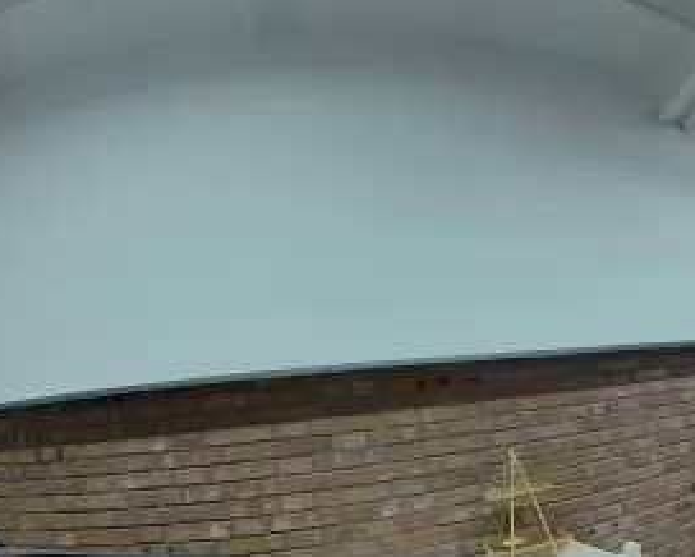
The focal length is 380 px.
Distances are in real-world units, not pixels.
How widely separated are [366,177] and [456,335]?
70.1 cm

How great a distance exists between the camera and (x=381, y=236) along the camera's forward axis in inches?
56.48

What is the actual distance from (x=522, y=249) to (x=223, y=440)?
1.258m

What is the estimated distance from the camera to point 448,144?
162.7cm

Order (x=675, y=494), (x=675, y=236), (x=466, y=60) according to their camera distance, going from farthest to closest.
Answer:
(x=466, y=60) → (x=675, y=236) → (x=675, y=494)

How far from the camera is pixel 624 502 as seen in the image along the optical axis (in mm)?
1012

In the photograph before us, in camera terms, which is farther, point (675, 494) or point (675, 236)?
point (675, 236)

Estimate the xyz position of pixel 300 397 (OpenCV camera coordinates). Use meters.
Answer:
(-0.173, 0.389, 1.338)

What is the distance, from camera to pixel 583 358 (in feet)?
4.262

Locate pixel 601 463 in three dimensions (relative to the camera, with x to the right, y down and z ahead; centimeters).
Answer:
(90.7, 67.1, 109.9)

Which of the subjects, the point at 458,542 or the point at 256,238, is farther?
the point at 256,238

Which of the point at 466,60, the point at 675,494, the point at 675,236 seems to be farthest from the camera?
the point at 466,60

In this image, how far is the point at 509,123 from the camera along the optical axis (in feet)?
5.539

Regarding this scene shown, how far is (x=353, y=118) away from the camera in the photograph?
170.1 cm

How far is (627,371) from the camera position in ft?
4.119

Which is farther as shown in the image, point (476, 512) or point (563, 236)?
point (563, 236)

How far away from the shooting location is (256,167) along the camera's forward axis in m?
1.609

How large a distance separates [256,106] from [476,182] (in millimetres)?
978

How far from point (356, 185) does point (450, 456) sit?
104.4cm

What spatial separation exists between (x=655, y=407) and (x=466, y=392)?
2.750 ft

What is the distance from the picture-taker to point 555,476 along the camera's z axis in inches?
43.47

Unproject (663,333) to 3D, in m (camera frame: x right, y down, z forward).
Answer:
(1.226, 0.157, 1.188)

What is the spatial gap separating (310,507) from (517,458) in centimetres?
73.2
